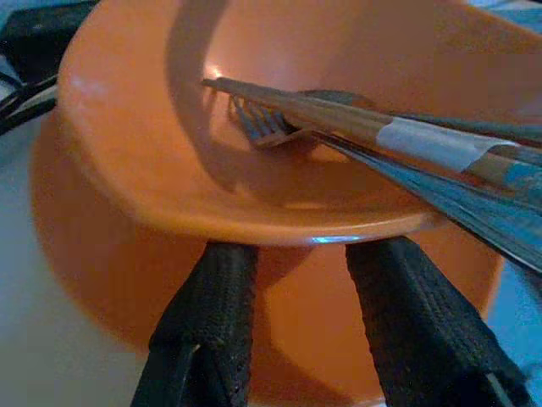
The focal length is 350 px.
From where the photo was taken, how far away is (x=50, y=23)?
22.8 cm

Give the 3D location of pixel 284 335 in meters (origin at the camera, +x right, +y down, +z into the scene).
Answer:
(0.003, 0.040, 0.104)

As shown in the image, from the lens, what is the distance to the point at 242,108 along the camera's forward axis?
163 mm

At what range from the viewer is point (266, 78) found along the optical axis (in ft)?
0.57

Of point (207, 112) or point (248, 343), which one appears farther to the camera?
point (207, 112)

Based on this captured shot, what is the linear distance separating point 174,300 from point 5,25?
0.27 m

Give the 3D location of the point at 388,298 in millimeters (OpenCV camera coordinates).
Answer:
(23, 19, 69)

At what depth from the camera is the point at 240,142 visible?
16.2 centimetres

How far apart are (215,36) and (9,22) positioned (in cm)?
16.7

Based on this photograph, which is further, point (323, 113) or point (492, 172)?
point (323, 113)

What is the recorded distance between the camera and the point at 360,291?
80 mm

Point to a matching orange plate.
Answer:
(76,254)

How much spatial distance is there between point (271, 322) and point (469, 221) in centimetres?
6.4

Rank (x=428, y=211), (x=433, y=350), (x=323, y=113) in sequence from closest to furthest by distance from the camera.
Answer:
1. (x=433, y=350)
2. (x=428, y=211)
3. (x=323, y=113)

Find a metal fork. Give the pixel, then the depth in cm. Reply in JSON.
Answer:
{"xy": [272, 119], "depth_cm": 15.4}

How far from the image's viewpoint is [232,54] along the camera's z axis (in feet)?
0.56

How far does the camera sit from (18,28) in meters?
0.23

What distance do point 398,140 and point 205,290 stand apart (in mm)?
64

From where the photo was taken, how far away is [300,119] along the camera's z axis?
0.13 m
